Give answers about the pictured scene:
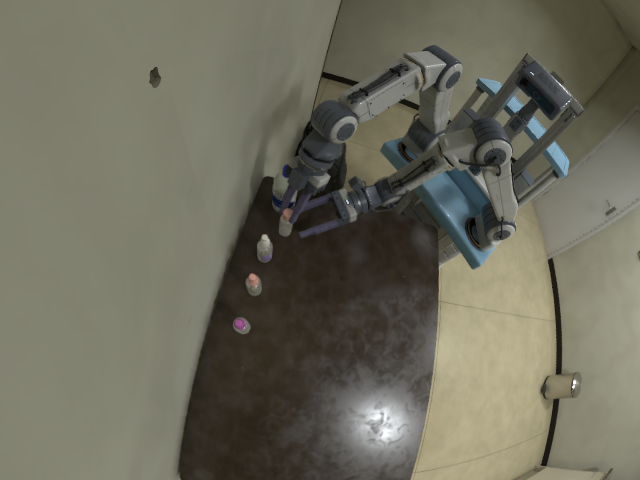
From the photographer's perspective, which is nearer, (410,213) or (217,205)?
(217,205)

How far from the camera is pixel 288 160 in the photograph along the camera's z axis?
1.331 meters

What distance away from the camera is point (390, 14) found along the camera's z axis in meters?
1.587

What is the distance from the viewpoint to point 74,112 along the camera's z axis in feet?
0.269

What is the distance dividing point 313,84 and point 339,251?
115.4 centimetres

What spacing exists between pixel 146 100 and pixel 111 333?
220mm

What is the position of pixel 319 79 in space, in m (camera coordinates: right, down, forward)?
(-0.004, -1.162, 1.524)

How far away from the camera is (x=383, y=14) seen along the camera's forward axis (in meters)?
1.604

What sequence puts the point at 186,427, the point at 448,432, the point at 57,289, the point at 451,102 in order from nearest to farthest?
the point at 57,289, the point at 186,427, the point at 448,432, the point at 451,102

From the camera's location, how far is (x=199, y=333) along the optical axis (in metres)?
0.477

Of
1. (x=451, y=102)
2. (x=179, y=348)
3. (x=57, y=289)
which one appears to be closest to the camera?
(x=57, y=289)

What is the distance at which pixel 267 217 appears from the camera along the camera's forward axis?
2.212ft

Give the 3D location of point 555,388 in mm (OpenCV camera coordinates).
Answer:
(2151, 1356, 1200)

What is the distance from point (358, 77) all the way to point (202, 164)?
8.915ft

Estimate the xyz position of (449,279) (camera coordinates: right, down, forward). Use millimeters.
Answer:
(939, 286, 1604)

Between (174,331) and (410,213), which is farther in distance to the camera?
(410,213)

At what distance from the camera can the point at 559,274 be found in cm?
180.9

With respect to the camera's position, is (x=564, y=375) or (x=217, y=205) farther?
(x=564, y=375)

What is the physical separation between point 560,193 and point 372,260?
3.113 metres

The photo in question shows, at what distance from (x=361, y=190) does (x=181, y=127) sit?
0.453 m

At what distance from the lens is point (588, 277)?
139.9cm

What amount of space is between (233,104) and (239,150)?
0.124 meters

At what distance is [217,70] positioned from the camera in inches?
9.56
